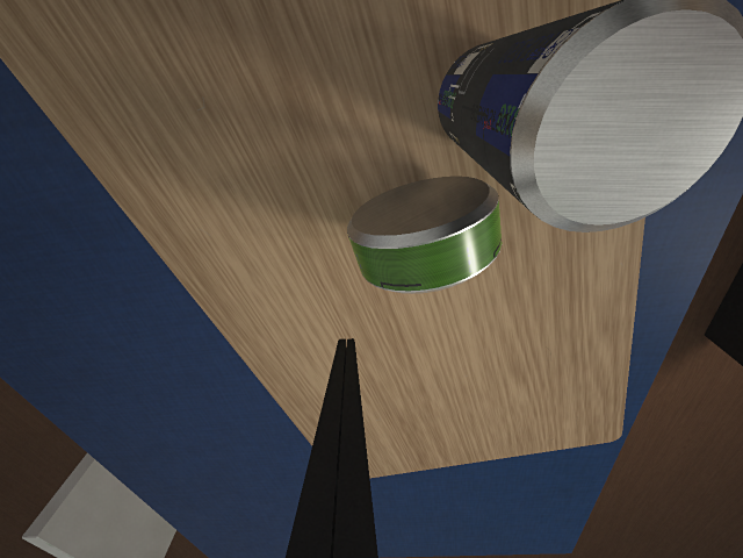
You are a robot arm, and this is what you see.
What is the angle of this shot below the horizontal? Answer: Around 57 degrees
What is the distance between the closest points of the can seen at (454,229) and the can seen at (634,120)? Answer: Around 11 mm
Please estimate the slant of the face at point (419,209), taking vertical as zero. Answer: Around 0 degrees
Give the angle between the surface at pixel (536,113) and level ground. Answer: Around 44 degrees
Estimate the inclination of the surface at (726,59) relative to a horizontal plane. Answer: Around 0 degrees
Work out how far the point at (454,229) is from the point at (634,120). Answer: Around 76 mm
